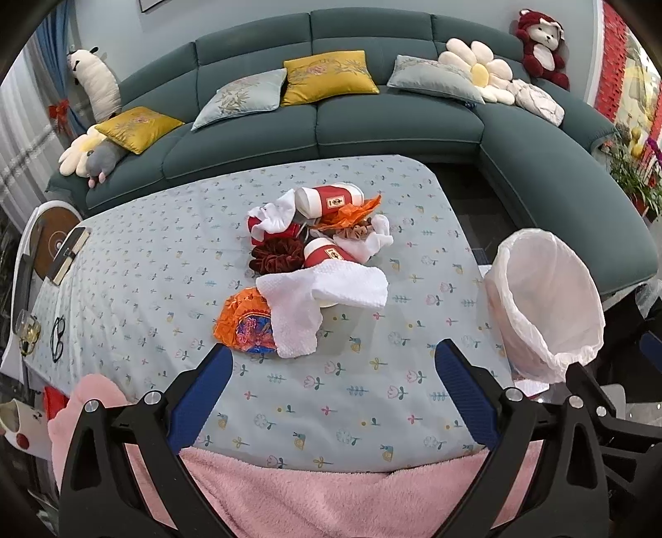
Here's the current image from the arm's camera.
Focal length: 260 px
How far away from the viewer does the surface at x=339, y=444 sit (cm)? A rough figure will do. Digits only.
23
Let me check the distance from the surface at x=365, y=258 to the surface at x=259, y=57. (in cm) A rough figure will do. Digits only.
142
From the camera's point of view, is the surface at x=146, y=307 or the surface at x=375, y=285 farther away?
surface at x=146, y=307
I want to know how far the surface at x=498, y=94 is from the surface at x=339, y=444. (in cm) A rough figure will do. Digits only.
162
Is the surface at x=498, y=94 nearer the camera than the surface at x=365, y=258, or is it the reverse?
surface at x=365, y=258
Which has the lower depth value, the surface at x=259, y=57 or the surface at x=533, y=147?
surface at x=533, y=147
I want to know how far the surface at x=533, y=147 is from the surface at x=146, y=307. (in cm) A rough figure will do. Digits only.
122
